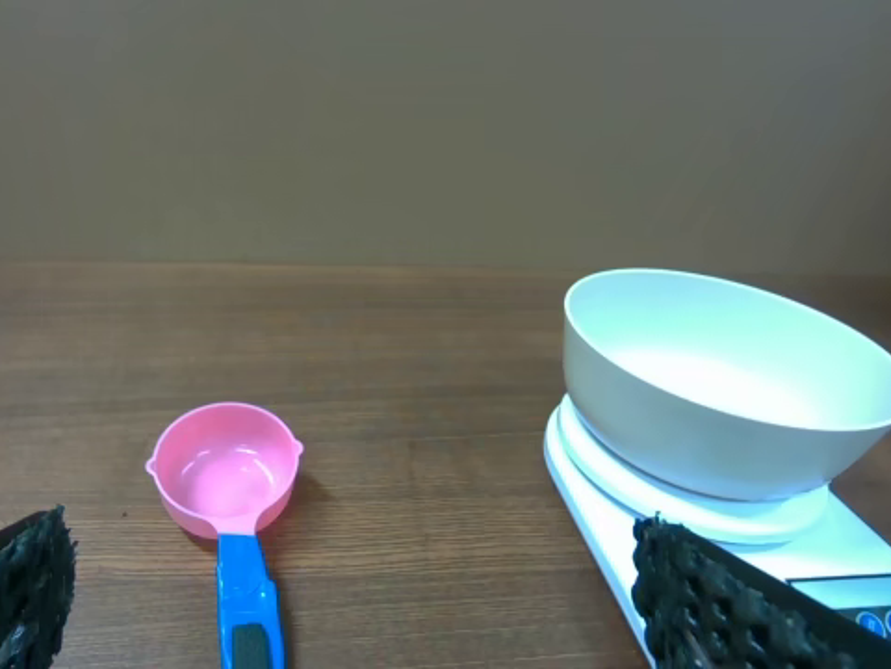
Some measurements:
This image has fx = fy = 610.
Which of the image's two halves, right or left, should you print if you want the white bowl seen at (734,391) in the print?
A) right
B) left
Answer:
A
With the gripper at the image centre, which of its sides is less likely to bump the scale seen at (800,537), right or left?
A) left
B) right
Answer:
A
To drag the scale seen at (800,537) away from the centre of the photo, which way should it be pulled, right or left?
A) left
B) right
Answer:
B
